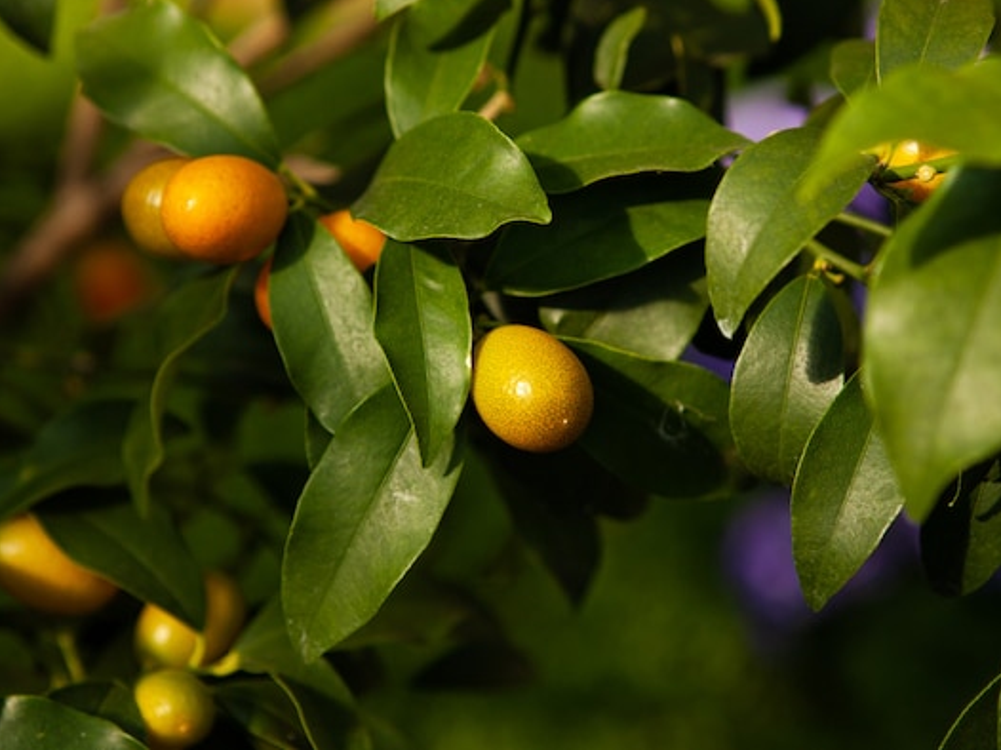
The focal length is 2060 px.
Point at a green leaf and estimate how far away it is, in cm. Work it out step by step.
Location: (360, 524)
Endpoints: (303, 655), (404, 406)
Size in the image = sqrt((404 - 303)^2 + (655 - 406)^2) = 269 px
True size ≈ 5.6 cm
Distance from the camera = focal length * true size / size in the image = 2060 * 5.6 / 269 = 42.9 cm
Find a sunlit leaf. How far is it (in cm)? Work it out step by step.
Location: (174, 82)
Endpoints: (86, 27), (278, 151)
Size in the image = sqrt((278 - 86)^2 + (151 - 27)^2) = 229 px
True size ≈ 5.3 cm
Distance from the camera = focal length * true size / size in the image = 2060 * 5.3 / 229 = 47.7 cm
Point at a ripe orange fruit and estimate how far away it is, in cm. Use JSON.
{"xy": [40, 570], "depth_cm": 48.6}
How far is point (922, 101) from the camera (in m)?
0.349
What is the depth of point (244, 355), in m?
0.577
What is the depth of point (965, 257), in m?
0.357
